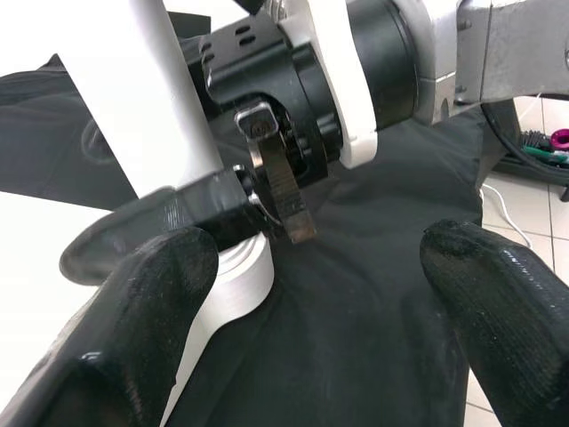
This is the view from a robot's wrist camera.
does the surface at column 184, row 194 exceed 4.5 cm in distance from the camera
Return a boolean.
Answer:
True
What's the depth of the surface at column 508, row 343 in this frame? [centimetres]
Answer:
Around 6.5 cm.
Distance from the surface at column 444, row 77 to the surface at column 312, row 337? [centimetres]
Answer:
Approximately 12.0 cm.
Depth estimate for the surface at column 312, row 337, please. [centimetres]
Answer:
Close to 16.7 cm.
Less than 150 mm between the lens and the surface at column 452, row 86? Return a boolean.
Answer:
True
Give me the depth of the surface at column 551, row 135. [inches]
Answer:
Its depth is about 33.8 in.
